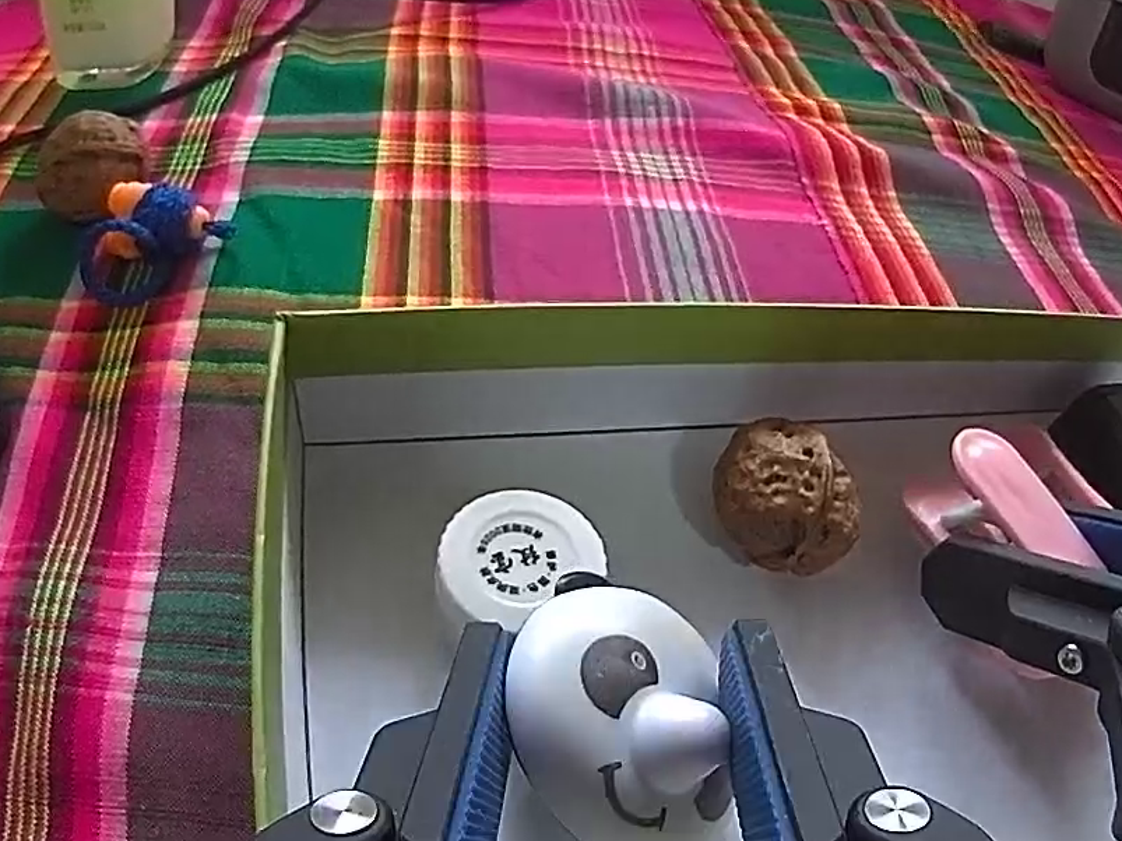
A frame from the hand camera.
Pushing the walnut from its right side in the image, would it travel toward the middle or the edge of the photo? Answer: The middle
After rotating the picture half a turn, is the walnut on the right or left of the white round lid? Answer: Left
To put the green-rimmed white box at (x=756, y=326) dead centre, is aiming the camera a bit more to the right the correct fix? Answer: Yes
